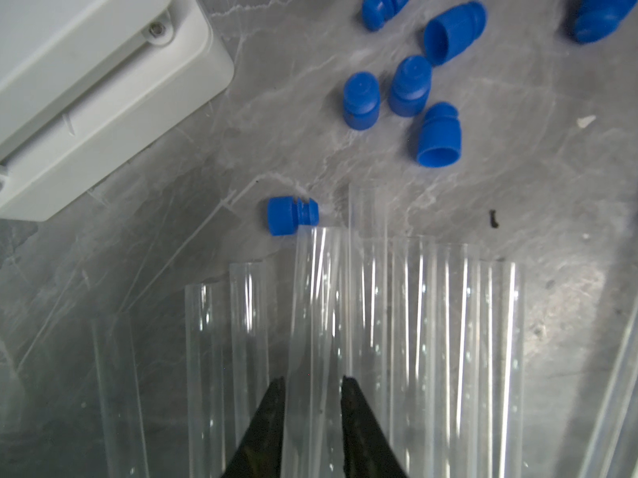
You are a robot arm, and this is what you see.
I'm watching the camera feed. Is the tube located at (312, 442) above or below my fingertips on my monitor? below
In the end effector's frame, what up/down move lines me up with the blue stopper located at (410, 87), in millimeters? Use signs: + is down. -91
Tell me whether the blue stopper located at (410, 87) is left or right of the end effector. right
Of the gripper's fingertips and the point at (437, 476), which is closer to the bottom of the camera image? the point at (437, 476)
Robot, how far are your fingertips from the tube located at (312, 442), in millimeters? 36
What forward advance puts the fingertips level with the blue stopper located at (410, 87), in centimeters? 5.0
